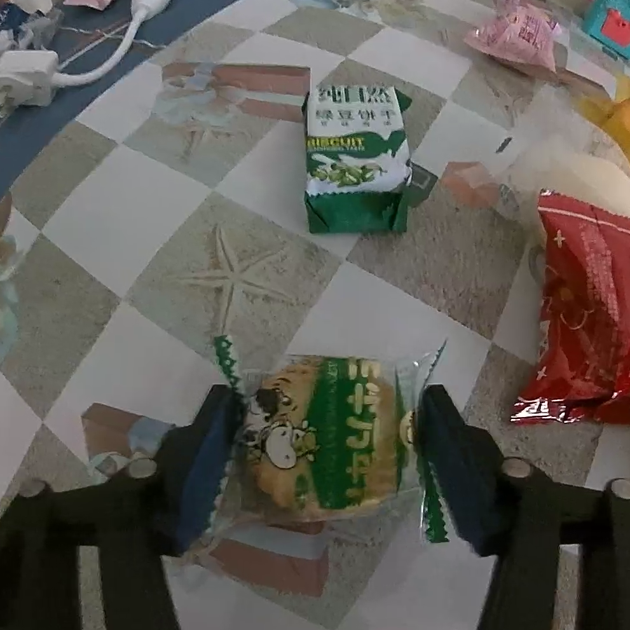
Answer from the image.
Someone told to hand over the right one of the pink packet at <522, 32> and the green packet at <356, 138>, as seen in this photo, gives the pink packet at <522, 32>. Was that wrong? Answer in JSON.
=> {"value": "no"}
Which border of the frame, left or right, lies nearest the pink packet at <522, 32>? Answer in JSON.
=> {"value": "right"}
